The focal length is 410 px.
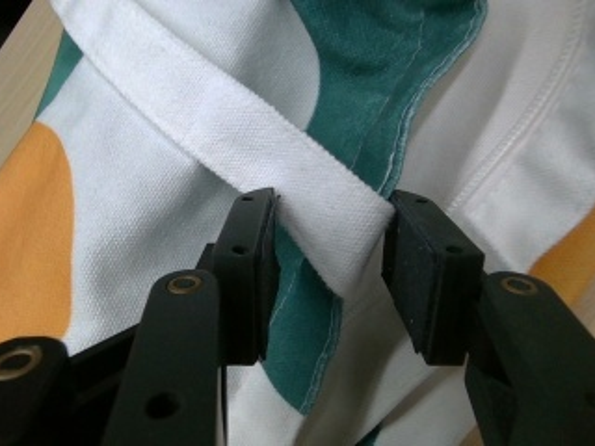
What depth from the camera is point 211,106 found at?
109 mm

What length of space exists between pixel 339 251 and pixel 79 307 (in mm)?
70

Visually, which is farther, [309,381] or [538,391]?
[309,381]

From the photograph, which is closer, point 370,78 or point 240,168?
point 240,168

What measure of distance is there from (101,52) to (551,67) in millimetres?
128

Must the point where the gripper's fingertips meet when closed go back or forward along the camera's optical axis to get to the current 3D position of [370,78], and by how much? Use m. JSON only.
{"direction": "forward", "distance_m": 0.020}

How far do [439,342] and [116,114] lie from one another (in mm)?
110

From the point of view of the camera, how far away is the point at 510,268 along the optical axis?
0.298ft

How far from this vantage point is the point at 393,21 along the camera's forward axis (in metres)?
0.134

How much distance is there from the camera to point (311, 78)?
0.467ft

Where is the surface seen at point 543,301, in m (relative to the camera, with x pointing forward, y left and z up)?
(0.066, -0.041, -0.013)

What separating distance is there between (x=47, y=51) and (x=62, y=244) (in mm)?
271

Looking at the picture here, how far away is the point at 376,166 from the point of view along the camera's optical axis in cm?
12.6

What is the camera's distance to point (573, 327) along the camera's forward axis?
2.37 inches

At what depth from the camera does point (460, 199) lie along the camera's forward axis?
0.351 feet

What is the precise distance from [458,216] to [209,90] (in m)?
0.074

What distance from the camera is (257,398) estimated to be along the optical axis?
117 mm

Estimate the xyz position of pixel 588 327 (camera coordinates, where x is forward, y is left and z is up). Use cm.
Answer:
(10.5, -7.8, -2.8)

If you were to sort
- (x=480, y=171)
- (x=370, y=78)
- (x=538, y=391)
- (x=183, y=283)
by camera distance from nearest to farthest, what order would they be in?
(x=538, y=391) → (x=183, y=283) → (x=480, y=171) → (x=370, y=78)

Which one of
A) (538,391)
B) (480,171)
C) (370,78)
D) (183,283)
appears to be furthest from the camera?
(370,78)

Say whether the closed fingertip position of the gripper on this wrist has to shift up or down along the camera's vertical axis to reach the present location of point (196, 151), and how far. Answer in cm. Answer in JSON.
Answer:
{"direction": "up", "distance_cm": 2.1}

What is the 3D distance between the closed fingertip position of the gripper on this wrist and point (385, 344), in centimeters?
3.4

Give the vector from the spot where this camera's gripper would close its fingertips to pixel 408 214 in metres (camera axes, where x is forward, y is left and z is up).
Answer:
(-0.023, -0.012, 0.004)

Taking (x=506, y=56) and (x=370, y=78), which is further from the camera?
(x=370, y=78)

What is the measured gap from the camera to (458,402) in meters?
0.098

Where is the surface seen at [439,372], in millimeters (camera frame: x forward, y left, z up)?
(102, -36, -38)

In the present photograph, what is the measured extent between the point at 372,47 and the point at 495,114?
0.048m
